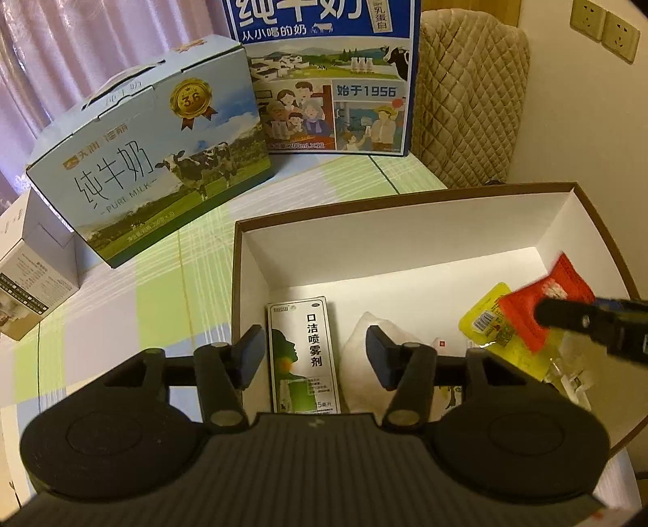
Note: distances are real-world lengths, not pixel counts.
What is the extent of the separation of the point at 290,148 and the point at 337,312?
0.266 metres

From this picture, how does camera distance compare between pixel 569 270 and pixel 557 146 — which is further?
pixel 557 146

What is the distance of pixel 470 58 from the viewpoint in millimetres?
422

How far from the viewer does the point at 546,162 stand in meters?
0.603

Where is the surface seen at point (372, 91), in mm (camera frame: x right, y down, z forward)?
(71, -214, 339)

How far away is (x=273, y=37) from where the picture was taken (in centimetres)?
28.7

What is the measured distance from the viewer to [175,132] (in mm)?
286

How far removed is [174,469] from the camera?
42 mm

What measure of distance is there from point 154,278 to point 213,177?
150 mm

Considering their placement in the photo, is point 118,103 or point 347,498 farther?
point 118,103

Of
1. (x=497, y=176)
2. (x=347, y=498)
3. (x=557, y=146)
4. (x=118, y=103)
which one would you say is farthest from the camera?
(x=497, y=176)

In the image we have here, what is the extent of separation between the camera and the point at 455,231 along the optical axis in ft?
0.885

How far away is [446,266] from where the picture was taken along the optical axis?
31.7 cm

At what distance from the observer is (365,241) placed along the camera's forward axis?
26.6cm

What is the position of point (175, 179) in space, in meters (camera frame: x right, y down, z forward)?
(-0.172, -0.097, 0.331)

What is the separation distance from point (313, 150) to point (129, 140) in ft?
0.866

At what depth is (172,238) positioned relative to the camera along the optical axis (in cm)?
38.0

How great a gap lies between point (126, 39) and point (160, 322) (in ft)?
3.752

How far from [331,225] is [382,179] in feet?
0.647

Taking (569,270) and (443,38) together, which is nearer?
(569,270)

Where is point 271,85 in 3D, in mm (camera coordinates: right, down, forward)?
(-59, -227, 346)

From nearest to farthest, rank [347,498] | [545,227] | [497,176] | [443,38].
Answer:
[347,498], [545,227], [443,38], [497,176]

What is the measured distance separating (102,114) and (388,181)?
1.194 feet
